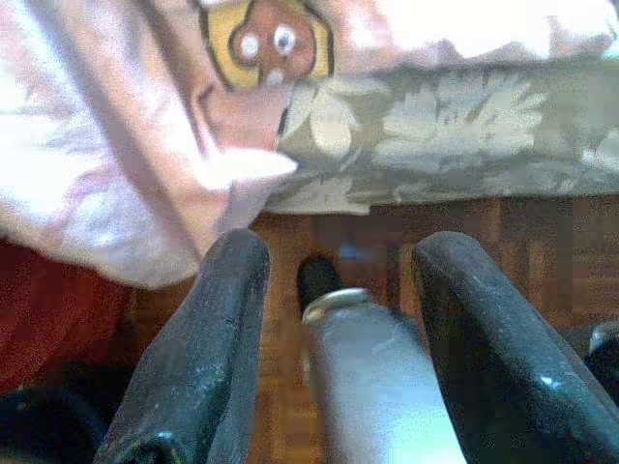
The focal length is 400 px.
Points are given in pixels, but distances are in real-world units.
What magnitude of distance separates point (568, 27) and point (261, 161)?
7.33 inches

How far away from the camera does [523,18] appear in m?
0.20

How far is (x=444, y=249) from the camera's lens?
0.291 feet

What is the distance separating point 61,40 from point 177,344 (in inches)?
6.77

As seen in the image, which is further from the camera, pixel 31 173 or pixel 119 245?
pixel 119 245

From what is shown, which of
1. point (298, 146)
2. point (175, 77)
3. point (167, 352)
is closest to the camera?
point (167, 352)

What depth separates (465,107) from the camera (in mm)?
254

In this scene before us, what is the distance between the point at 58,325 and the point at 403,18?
484 millimetres

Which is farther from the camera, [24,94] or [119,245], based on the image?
[119,245]

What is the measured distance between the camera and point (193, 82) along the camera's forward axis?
0.669 ft

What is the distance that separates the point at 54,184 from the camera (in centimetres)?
18.7

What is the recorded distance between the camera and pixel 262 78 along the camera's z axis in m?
0.21

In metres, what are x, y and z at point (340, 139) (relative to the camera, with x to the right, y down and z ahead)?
(0.020, -0.064, 0.270)

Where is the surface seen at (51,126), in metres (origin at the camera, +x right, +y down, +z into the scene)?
(-0.120, -0.049, 0.177)

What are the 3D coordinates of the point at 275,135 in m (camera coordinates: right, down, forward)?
(-0.023, -0.061, 0.244)

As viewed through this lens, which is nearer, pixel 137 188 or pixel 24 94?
pixel 24 94

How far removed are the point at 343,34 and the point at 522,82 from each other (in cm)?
11.8

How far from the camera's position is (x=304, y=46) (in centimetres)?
20.3

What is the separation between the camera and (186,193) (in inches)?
9.28

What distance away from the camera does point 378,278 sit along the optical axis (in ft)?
2.31

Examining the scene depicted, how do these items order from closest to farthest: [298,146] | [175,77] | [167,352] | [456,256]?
[167,352] → [456,256] → [175,77] → [298,146]

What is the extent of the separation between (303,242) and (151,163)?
1.602 ft

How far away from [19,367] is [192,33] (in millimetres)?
425
